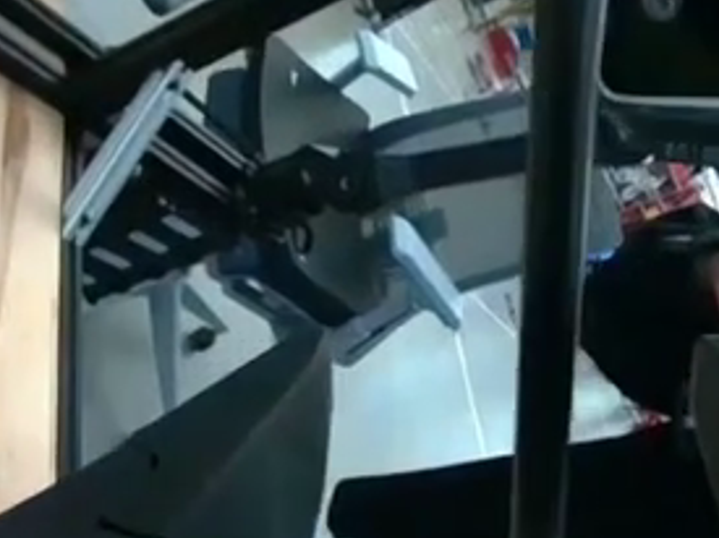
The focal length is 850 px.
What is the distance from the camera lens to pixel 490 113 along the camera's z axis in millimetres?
919

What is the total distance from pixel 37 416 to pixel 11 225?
12.9 centimetres

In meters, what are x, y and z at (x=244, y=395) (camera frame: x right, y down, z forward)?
(-0.011, 0.013, 0.088)

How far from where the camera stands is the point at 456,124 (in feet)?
3.06

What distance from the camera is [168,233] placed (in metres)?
0.88

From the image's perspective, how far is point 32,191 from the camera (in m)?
0.61

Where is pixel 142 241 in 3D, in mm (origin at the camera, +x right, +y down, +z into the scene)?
(-216, -29, 880)

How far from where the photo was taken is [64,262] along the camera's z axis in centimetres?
61.8

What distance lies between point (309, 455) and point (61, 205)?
585 millimetres

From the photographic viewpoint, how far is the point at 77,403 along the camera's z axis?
0.58 metres

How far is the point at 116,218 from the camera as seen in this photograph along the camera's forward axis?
2.758 ft

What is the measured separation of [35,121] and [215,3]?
16.0cm

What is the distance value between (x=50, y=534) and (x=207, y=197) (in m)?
0.82

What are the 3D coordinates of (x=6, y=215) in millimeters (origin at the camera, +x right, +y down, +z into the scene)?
(-232, -37, 582)

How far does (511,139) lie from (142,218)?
0.38m

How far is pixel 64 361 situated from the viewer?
583 millimetres

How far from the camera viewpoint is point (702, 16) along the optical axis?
0.523 feet
